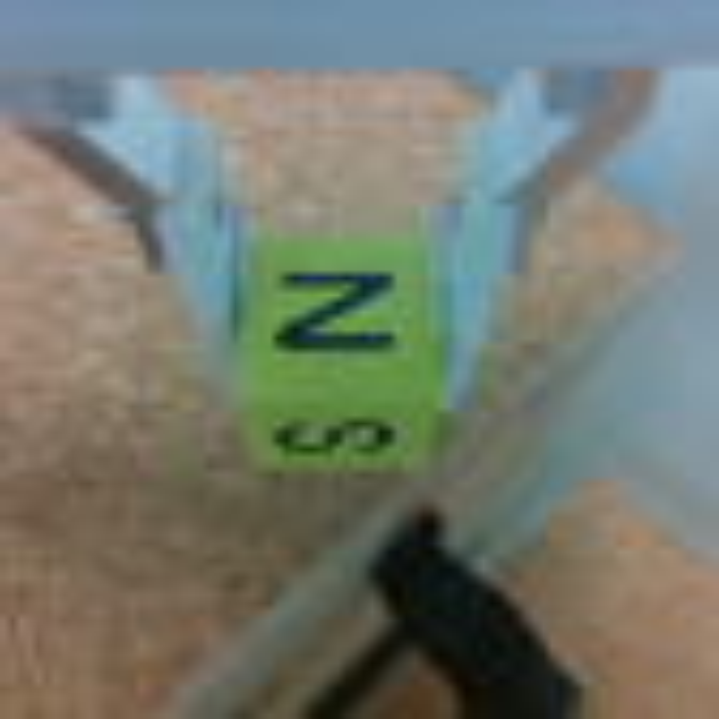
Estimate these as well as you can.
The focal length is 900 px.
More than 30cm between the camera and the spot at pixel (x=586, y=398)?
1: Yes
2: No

1

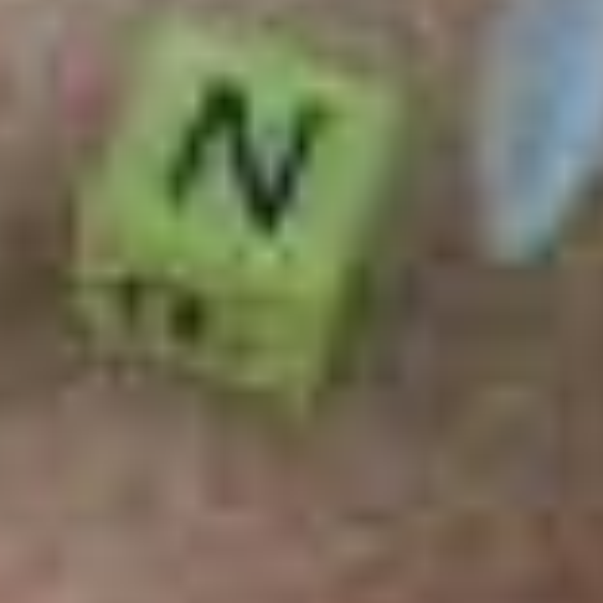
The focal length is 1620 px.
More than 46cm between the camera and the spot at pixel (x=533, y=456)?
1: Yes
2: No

2

